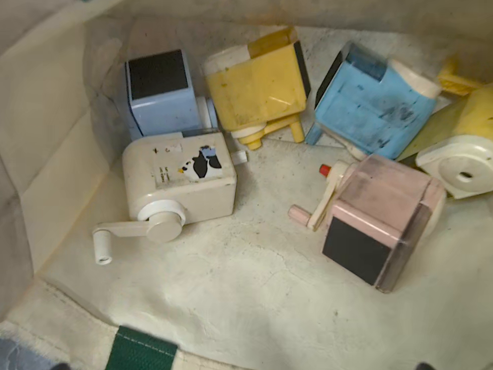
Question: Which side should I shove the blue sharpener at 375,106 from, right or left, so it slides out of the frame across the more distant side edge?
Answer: Right.

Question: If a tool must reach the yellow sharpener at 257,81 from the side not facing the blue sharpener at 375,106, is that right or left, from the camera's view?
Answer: Left.

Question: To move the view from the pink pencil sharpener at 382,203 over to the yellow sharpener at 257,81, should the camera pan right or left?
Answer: Left.

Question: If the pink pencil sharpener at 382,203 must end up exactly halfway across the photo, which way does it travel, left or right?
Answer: Left.

